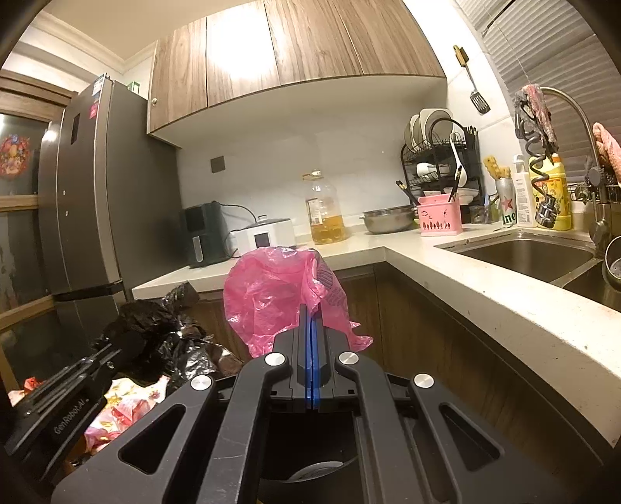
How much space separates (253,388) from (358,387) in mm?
33

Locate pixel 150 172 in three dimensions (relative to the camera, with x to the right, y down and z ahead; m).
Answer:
(-0.810, -0.415, 0.976)

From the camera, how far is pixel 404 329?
2.260ft

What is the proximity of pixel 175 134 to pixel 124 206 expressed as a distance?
20.20 inches

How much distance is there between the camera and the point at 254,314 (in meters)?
0.15

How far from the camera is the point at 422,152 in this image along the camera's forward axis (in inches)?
38.07

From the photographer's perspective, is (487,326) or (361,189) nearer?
(487,326)

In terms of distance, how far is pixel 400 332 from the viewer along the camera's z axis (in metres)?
0.72

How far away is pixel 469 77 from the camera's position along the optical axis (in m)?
0.64

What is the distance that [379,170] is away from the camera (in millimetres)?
1241

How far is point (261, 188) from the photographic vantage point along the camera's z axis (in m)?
1.27

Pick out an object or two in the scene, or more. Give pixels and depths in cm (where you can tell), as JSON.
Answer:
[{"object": "white L-shaped counter", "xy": [485, 295], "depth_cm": 22.4}, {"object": "grey fridge", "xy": [89, 202]}, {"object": "oil bottle", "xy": [324, 217], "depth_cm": 105.8}, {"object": "crumpled pink plastic bag", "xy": [272, 295], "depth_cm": 15.2}, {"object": "dark round bin", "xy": [311, 465]}]

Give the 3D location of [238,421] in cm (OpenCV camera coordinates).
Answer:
(-1.9, 4.6, 5.1)

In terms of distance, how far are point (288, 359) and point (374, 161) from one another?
4.369 feet

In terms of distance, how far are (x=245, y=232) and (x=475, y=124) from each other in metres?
1.14

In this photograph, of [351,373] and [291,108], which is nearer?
[351,373]

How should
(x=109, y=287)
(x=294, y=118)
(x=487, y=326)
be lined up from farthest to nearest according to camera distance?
1. (x=294, y=118)
2. (x=109, y=287)
3. (x=487, y=326)

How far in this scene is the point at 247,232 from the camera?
986 mm
